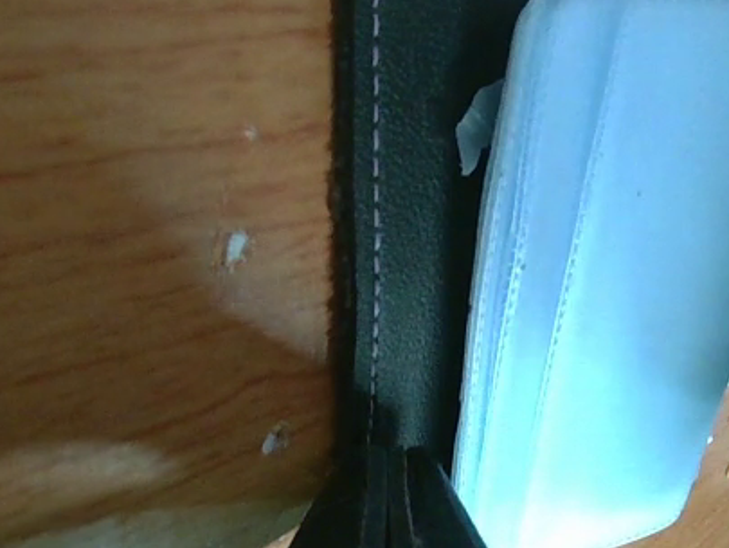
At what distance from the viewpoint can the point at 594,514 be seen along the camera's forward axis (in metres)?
0.124

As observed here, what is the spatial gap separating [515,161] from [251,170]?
0.031 meters

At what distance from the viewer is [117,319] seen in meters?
0.067

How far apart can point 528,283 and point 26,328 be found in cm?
5.8

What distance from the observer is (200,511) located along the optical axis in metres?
0.084

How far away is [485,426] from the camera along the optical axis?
100 mm

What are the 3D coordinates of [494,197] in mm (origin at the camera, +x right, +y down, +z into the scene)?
(15, -9, 83)

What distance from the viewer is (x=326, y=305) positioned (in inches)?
3.31

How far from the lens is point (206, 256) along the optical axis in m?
0.070

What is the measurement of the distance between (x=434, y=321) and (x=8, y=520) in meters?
0.053

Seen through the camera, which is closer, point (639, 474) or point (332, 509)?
point (332, 509)

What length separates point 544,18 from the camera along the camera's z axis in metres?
0.073

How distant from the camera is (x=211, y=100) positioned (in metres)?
0.064

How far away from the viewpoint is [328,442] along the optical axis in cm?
9.4

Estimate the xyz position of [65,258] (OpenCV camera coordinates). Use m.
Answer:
(-0.026, -0.001, 0.061)

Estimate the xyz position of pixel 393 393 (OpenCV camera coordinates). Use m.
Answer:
(0.004, 0.016, 0.094)

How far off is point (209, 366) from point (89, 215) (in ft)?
0.074

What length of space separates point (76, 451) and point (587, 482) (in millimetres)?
83

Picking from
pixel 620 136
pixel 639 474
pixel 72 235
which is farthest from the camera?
pixel 639 474

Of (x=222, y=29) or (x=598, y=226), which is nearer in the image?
(x=222, y=29)

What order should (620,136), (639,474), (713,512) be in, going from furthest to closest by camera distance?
(713,512) → (639,474) → (620,136)

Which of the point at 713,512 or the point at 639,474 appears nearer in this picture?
the point at 639,474

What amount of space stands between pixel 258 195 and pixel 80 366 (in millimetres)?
23
